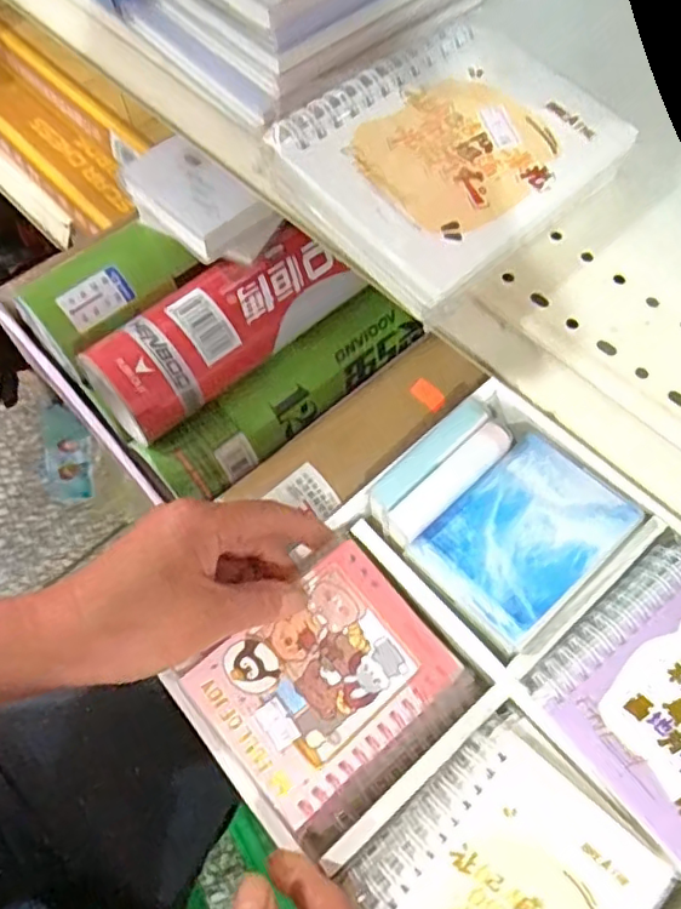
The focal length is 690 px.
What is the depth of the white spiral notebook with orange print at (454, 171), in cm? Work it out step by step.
Edge pixels: (323, 243), (555, 72)
Physical size ≈ 11.1 cm
Size in pixels = sqrt((555 - 323)^2 + (243 - 72)^2) = 288 px
Distance = focal length * physical size / size in pixels = 690 * 11.1 / 288 = 26.6 cm
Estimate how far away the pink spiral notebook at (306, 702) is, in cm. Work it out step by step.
Edge pixels: (235, 756), (410, 606)
Physical size ≈ 11.5 cm
Size in pixels = sqrt((410 - 235)^2 + (756 - 606)^2) = 230 px
Distance = focal length * physical size / size in pixels = 690 * 11.5 / 230 = 34.5 cm
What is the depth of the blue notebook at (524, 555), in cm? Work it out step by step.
Edge pixels: (459, 607), (592, 474)
Physical size ≈ 10.0 cm
Size in pixels = sqrt((592 - 459)^2 + (607 - 474)^2) = 188 px
Distance = focal length * physical size / size in pixels = 690 * 10.0 / 188 = 36.7 cm
